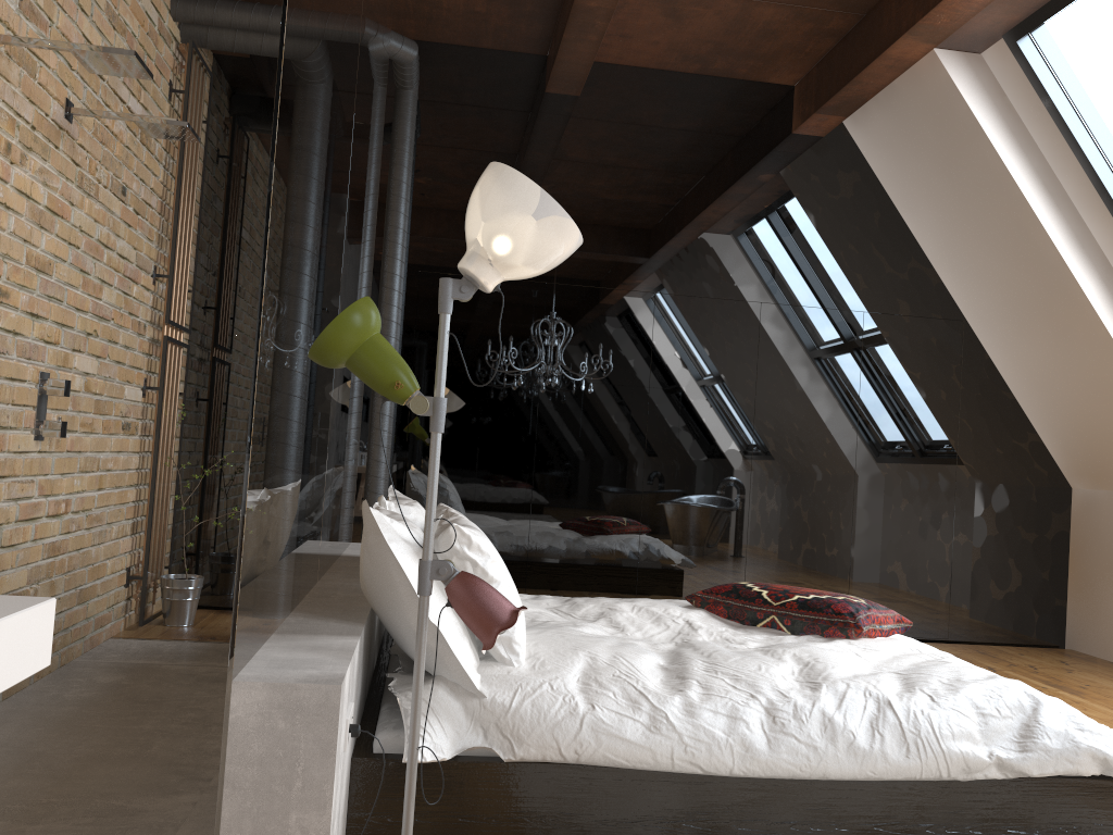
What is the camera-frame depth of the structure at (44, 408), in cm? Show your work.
Edges: (47, 371), (39, 440)
True size parallel to the image plane ≈ 25.0 cm
Size in the image = √((47 − 39)² + (440 − 371)²) = 69 px
Focal length ≈ 960 px
Distance = focal length × true size / size in the image = 960 × 25.0 / 69 = 347.8 cm
